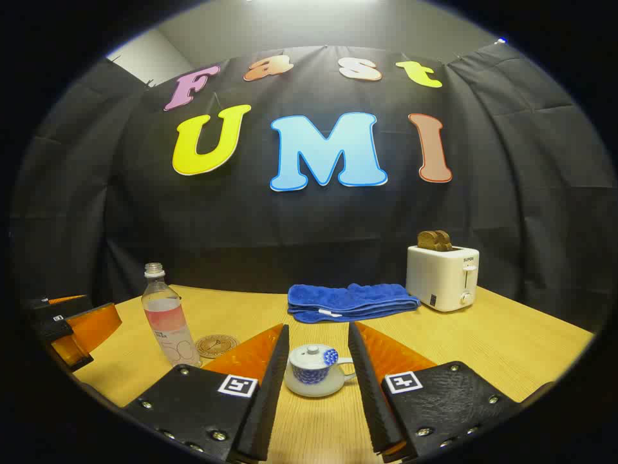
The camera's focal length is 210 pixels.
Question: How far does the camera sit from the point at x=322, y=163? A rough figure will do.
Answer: around 64 centimetres

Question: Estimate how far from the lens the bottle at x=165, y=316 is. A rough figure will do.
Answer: around 20 centimetres

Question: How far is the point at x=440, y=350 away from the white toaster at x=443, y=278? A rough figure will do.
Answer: around 20 centimetres

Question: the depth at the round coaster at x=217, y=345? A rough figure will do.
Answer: around 30 centimetres

